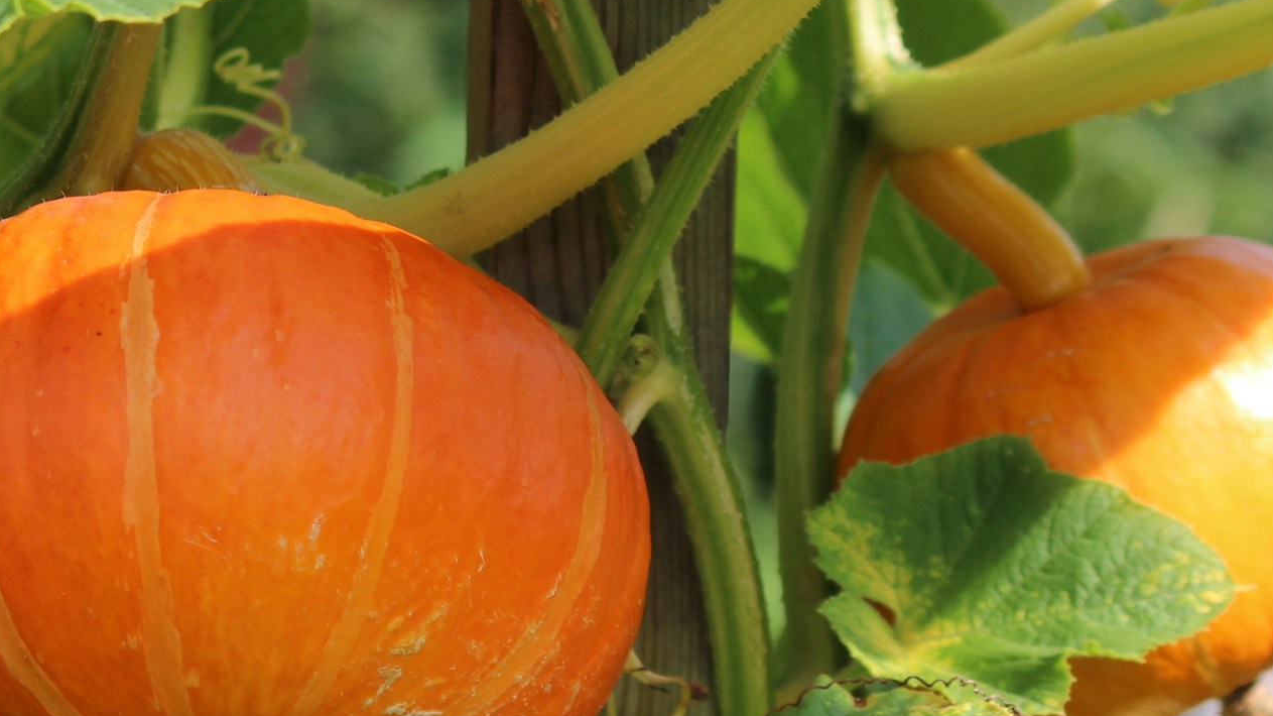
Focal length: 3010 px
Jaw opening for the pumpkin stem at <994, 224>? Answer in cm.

2.1

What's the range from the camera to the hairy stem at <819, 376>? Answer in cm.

77.2

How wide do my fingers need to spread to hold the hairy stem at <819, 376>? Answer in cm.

1.5

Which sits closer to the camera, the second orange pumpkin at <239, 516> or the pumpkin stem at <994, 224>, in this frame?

second orange pumpkin

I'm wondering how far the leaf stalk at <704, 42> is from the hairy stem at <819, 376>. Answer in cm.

15.8

